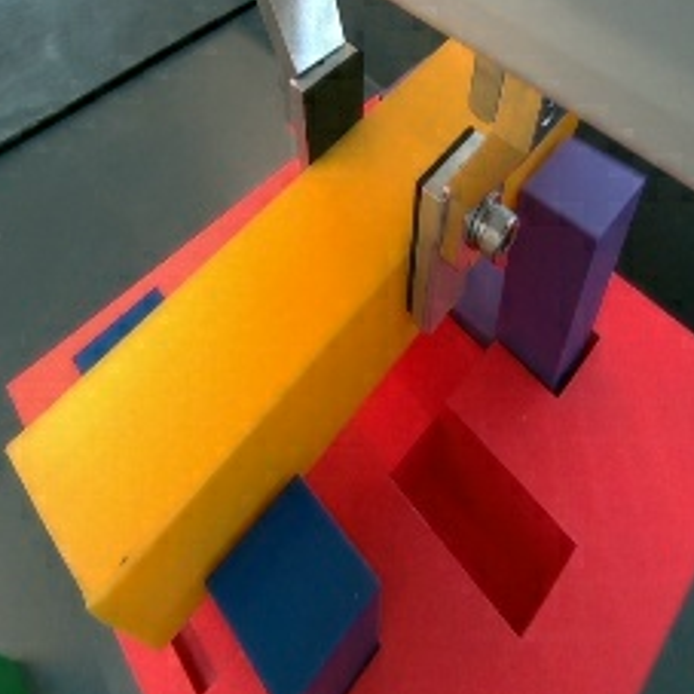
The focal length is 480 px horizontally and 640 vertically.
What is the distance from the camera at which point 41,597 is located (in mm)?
221

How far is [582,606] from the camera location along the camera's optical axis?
0.519 ft

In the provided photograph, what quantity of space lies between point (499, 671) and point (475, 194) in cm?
11.5

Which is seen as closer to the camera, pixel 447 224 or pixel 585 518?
pixel 447 224

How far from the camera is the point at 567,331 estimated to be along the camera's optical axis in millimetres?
176

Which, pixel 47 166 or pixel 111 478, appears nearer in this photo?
pixel 111 478

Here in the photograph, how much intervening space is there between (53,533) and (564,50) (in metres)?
0.106

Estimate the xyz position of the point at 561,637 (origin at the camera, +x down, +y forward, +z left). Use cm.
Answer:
(7.2, 15.4, -7.1)

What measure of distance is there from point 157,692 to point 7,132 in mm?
355

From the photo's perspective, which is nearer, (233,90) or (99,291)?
(99,291)

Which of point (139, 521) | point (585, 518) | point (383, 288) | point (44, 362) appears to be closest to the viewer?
point (139, 521)

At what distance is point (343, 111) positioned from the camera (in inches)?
5.42

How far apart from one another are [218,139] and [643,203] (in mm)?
288

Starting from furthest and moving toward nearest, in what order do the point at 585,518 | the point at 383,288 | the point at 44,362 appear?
the point at 44,362, the point at 585,518, the point at 383,288

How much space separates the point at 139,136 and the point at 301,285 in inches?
12.33

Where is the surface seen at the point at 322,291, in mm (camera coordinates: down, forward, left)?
(-10, 116, 6)

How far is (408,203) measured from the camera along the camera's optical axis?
0.128 metres

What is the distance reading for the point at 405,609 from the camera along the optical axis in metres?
0.161

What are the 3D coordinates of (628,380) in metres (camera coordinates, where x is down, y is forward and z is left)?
(0.011, 0.196, -0.117)

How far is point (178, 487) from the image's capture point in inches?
3.77

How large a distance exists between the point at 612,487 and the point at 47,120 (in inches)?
16.92

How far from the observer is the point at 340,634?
0.109 metres

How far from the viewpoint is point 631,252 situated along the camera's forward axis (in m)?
0.278
